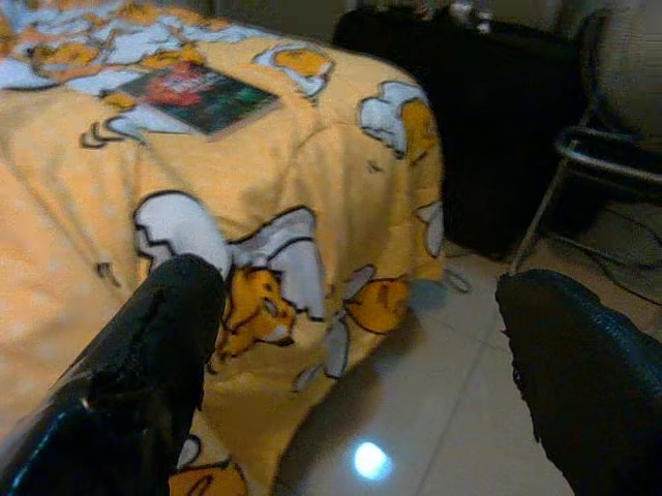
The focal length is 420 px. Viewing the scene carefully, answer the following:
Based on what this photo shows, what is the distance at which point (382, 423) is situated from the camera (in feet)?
2.820

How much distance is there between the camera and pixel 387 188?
0.655m

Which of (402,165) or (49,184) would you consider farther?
(402,165)

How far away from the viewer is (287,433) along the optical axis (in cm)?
62.3

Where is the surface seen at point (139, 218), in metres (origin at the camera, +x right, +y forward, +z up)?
(-0.171, 0.383, 0.022)

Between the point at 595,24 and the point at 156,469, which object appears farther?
the point at 595,24

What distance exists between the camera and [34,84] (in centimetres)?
50.5

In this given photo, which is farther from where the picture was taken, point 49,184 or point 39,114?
point 39,114

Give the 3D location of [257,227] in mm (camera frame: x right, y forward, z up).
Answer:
(-78, 465, 16)

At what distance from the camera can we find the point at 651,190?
2.813 ft

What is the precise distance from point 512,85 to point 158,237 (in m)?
0.912

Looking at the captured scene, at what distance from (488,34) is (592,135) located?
0.351m

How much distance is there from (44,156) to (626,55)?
3.268ft

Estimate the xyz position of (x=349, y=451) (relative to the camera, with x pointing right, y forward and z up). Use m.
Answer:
(0.041, 0.817, -0.406)

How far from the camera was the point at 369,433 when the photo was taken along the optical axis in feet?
2.770

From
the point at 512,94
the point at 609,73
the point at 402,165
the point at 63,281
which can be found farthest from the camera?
the point at 512,94

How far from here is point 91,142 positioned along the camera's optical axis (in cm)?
41.0

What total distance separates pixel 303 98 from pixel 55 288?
0.416 m

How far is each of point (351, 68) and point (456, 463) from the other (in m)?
0.762

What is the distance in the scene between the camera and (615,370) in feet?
0.214

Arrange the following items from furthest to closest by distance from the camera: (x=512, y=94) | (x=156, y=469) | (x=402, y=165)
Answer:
(x=512, y=94), (x=402, y=165), (x=156, y=469)

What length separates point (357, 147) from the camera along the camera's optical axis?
61.2cm

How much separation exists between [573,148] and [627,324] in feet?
3.411
